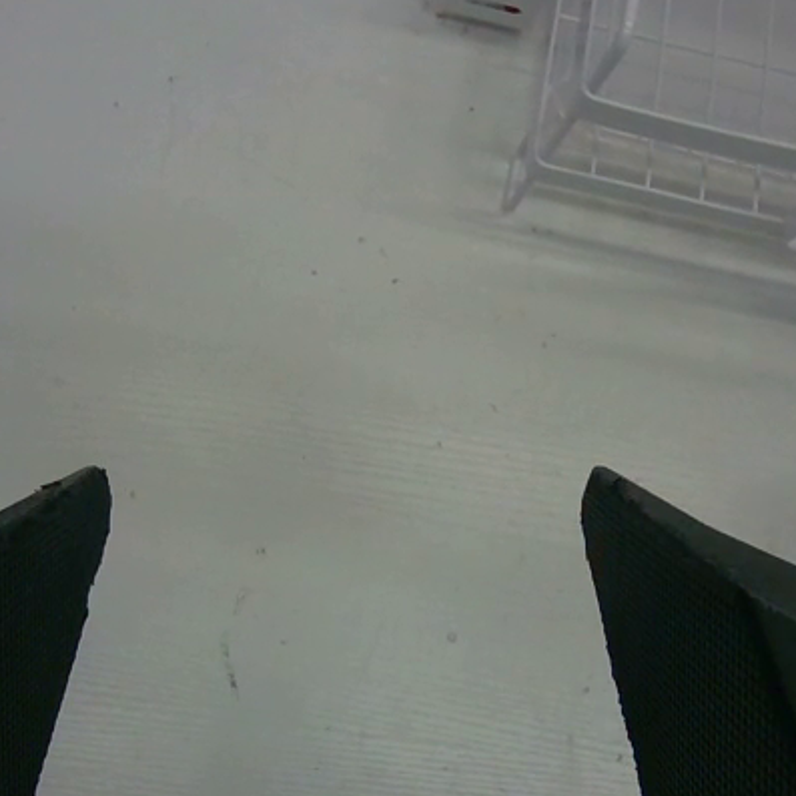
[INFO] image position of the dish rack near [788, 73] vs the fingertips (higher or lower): higher
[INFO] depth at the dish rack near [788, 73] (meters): 0.42
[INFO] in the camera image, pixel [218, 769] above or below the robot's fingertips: below
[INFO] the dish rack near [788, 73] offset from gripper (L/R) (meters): right by 0.23
